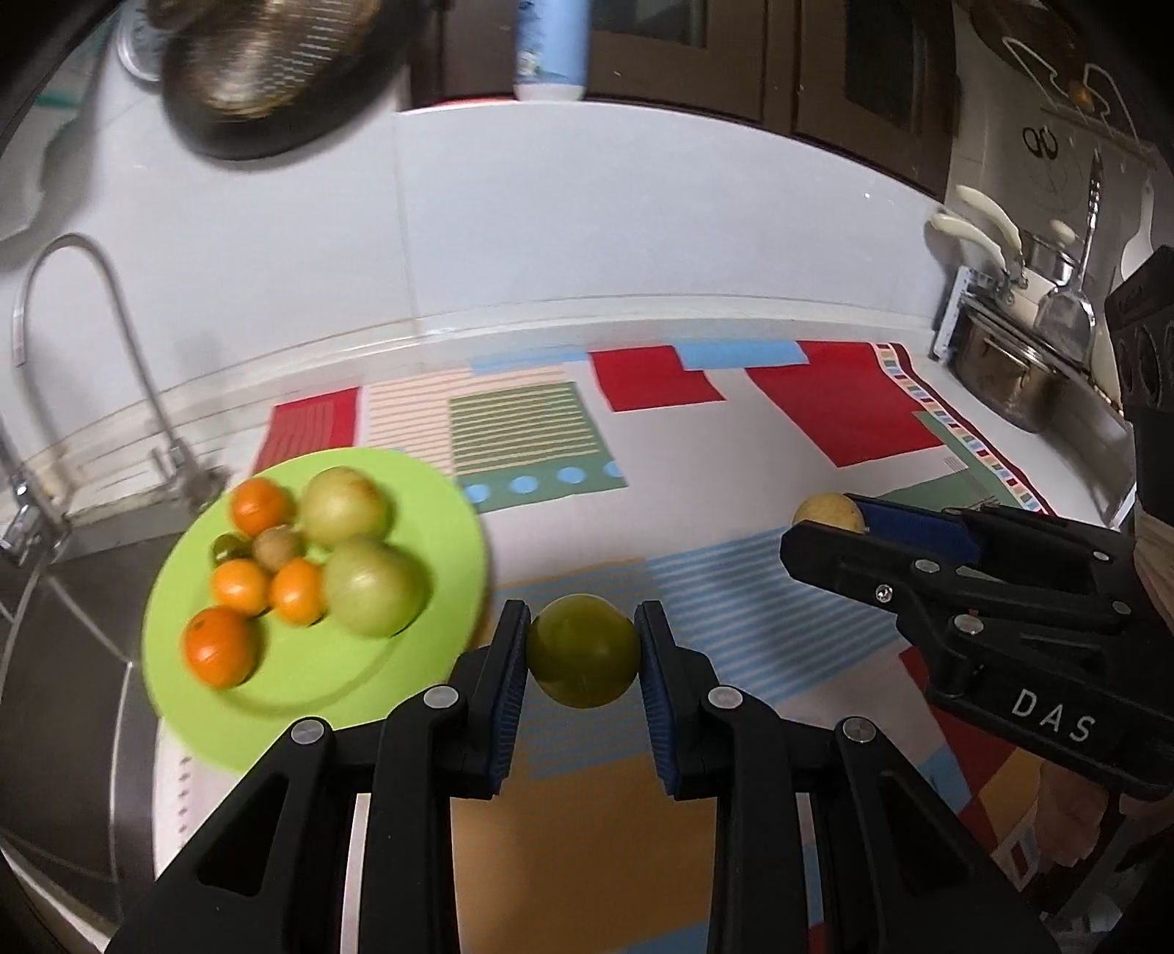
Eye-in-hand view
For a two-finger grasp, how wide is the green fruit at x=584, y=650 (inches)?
About 1.1 in across.
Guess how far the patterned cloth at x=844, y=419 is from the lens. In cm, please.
The patterned cloth at x=844, y=419 sits about 36.3 cm away.
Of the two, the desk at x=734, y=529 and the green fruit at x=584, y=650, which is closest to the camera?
Looks like the green fruit.
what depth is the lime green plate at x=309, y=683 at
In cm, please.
17.4 cm.
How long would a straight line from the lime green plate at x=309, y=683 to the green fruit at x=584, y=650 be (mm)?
I get 158 mm.
